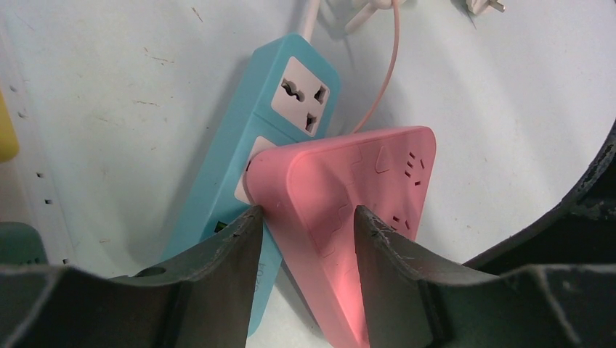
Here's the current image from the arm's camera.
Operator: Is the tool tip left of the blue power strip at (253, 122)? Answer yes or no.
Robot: No.
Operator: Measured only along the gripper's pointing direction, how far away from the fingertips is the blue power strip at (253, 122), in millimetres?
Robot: 31 millimeters.
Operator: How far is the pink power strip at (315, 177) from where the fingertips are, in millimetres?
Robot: 22 millimeters.
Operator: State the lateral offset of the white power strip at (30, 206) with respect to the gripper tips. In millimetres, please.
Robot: Left 118 millimeters.
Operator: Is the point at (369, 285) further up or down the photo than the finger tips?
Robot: Down.
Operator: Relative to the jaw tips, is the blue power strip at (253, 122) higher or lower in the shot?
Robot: Higher.
